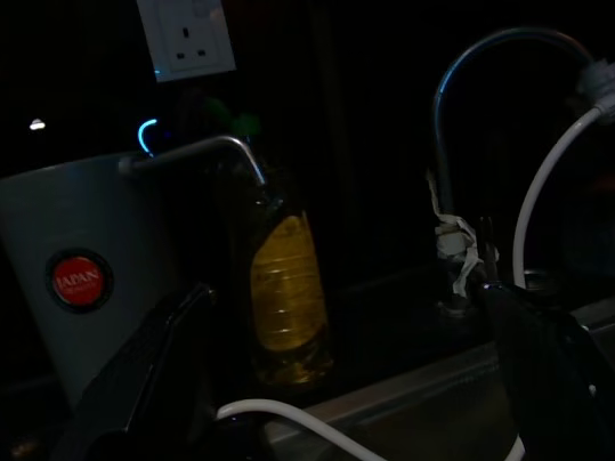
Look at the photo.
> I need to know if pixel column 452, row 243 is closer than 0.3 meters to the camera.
no
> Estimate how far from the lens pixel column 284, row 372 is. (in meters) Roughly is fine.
0.45
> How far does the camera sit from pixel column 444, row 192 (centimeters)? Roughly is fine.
50
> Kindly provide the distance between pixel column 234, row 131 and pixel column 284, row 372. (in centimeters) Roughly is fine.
24
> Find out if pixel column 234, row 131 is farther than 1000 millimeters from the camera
no
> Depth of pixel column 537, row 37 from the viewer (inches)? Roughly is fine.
18
